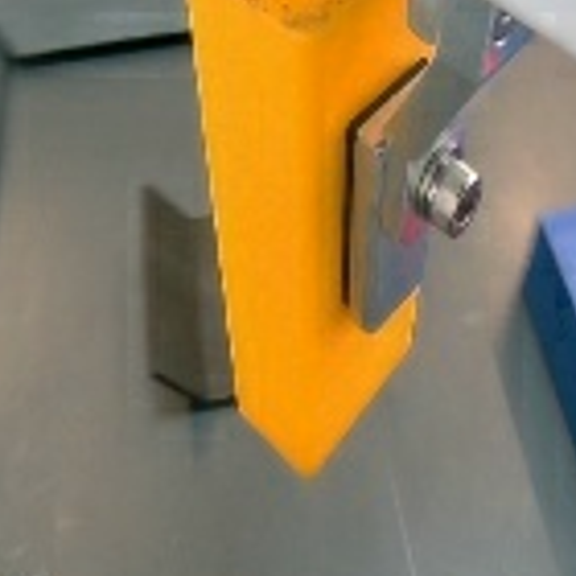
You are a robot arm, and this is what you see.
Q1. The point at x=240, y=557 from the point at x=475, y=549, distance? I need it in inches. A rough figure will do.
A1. 5 in.

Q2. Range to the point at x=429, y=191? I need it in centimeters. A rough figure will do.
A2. 13 cm.

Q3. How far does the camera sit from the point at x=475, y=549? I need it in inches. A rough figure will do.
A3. 13 in.

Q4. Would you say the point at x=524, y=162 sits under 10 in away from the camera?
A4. No.

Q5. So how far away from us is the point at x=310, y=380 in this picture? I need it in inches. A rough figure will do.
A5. 6 in.

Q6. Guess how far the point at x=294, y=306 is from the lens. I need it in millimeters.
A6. 149 mm.

